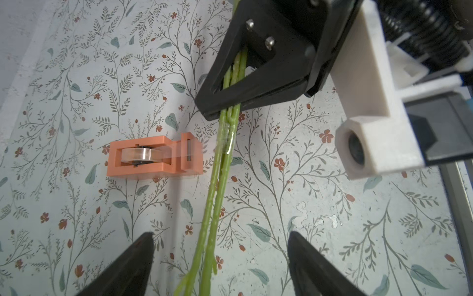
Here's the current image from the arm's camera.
Input: Is the tape roll farther from the right or left edge of the photo?
Output: right
Input: Suppose the tape roll and a cup placed at the exact middle of the image trade positions. Which way does the tape roll travel, left or right?
Output: right
Input: If the gripper must move away from the orange dispenser, should it shift right or left in this view?
Output: right
